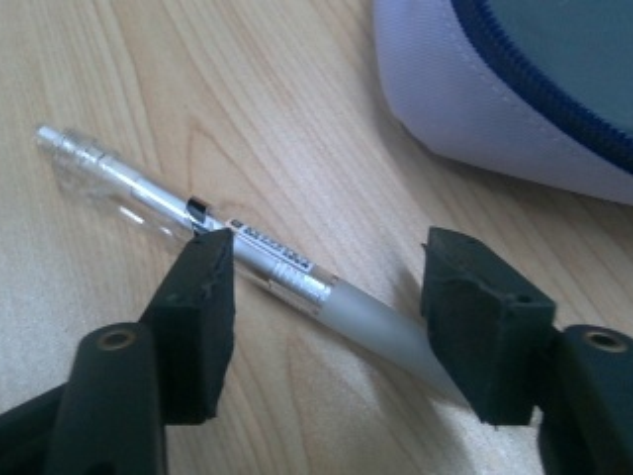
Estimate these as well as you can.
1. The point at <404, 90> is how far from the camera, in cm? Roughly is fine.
12 centimeters
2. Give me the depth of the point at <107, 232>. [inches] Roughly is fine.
4 inches
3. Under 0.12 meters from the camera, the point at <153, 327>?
yes
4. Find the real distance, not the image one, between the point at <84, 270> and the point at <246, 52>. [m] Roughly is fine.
0.09 meters
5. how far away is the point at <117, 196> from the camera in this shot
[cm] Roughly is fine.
12 centimeters
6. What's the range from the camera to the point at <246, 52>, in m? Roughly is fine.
0.14 meters
